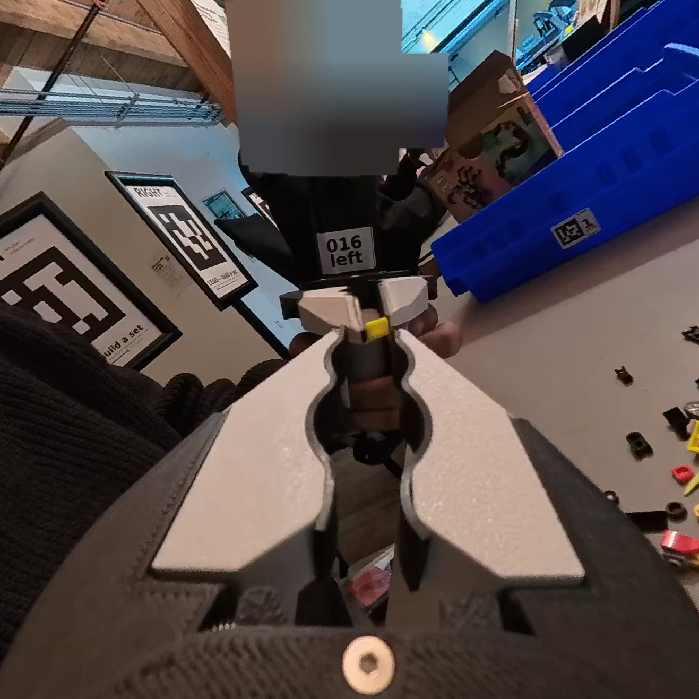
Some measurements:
pixel (376, 520) camera distance (centimeters): 157.1
the yellow brick at (376, 328) camera distance (centimeters): 15.7
the printed cardboard box at (496, 136) camera distance (centimeters): 50.4
the square-code sticker at (574, 229) camera distance (centimeters): 44.3
